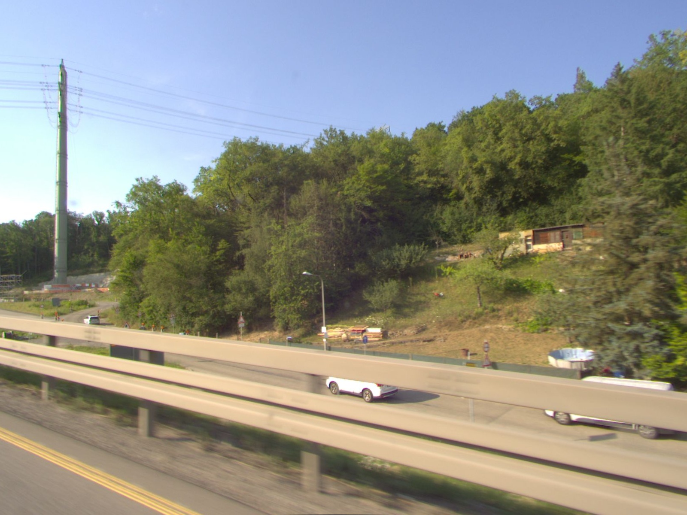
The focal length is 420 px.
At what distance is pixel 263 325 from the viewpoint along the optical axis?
48784mm

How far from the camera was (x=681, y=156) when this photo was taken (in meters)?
39.0

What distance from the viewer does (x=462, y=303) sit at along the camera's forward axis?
42615mm

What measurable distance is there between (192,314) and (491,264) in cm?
3632

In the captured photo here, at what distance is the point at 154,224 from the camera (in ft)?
216

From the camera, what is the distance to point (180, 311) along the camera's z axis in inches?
1981

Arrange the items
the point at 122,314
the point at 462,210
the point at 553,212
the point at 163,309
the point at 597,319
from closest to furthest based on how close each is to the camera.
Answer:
1. the point at 597,319
2. the point at 163,309
3. the point at 553,212
4. the point at 462,210
5. the point at 122,314

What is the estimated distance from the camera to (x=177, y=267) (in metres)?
50.3

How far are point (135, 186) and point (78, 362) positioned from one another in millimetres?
46088

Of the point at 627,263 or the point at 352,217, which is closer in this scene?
the point at 627,263

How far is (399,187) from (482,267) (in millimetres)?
19573

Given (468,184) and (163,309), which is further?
(468,184)

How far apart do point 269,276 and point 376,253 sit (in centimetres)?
1523

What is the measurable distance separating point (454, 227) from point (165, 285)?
39.0m

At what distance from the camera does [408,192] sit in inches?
2647

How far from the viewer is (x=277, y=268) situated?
4515 centimetres

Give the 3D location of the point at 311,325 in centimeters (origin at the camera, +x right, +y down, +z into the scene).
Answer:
(-347, 705, 4481)

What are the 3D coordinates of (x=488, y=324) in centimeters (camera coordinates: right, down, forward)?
(1317, 585, 3862)

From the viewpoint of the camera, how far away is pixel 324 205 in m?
50.1

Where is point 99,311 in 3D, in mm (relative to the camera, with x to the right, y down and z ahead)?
(-45528, 9700, 77435)

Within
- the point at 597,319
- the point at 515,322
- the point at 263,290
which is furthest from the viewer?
the point at 263,290

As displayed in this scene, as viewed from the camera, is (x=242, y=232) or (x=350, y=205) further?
(x=242, y=232)

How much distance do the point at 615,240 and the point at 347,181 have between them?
4344 centimetres
